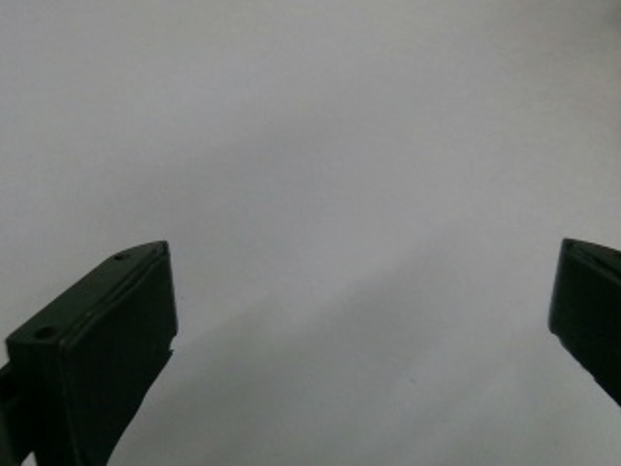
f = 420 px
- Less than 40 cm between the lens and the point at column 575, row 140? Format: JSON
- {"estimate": true}
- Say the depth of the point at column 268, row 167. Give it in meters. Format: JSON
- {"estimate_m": 0.155}
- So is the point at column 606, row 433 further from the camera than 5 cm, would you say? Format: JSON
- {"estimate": true}
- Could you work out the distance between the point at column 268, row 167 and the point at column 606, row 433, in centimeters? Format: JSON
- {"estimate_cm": 13.3}
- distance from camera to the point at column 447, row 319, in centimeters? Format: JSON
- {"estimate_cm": 13.0}
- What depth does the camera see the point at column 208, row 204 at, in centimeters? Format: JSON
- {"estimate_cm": 14.6}
